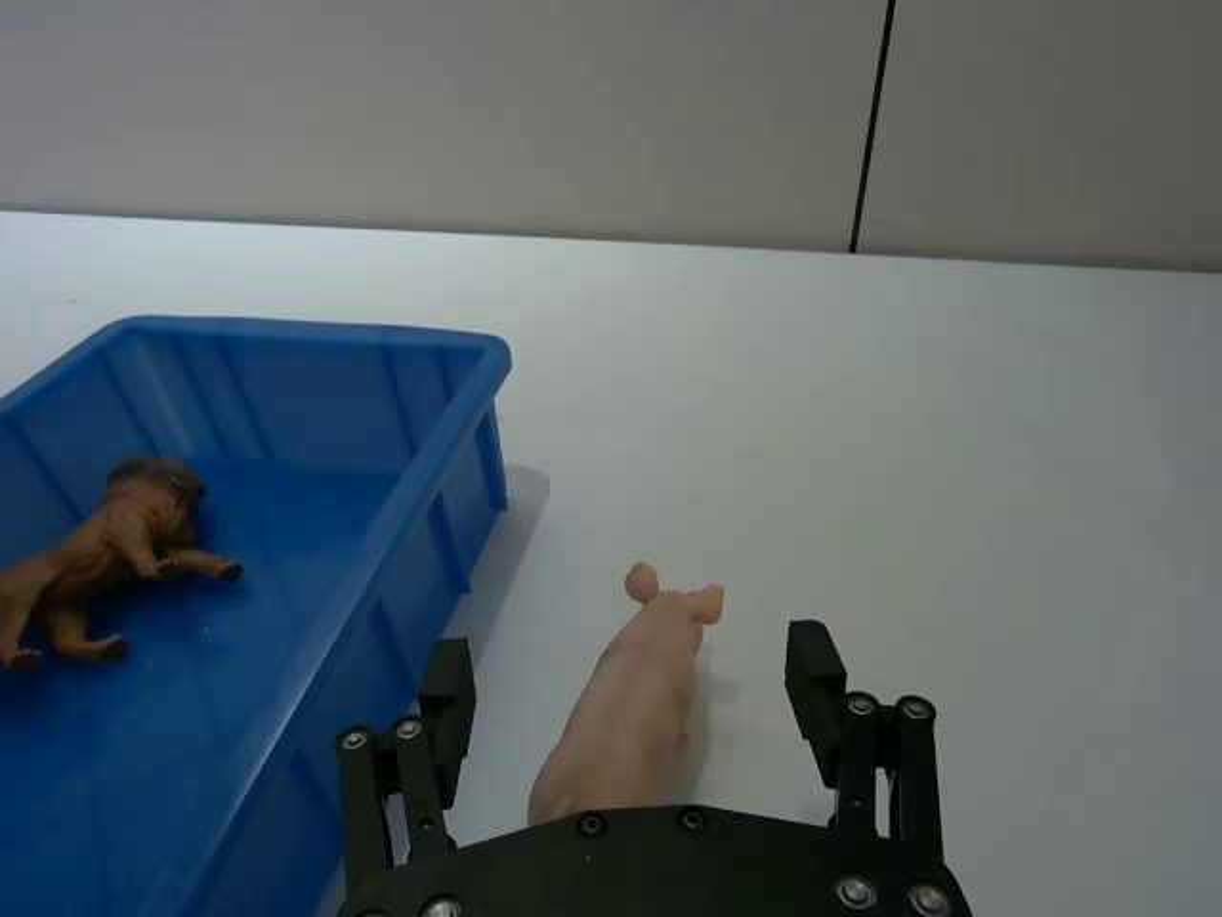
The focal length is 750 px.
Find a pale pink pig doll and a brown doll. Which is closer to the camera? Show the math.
Pale pink pig doll: pixel (638, 700), depth ~ 19.2 cm
Brown doll: pixel (98, 556), depth ~ 25.8 cm
Compare the depths: 19.2 < 25.8
Closer: pale pink pig doll
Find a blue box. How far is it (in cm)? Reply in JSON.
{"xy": [289, 341], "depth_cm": 30.0}
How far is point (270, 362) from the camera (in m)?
0.307
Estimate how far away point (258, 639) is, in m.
0.266
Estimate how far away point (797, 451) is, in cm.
33.9
